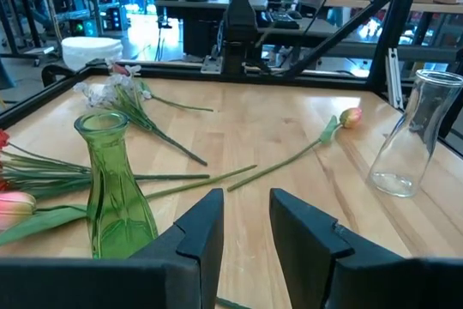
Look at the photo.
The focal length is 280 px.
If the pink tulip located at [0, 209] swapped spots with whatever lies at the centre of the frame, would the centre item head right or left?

left

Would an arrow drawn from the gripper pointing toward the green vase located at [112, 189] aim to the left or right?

left

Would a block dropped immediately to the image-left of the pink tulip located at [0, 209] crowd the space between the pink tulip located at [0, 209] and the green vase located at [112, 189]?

no

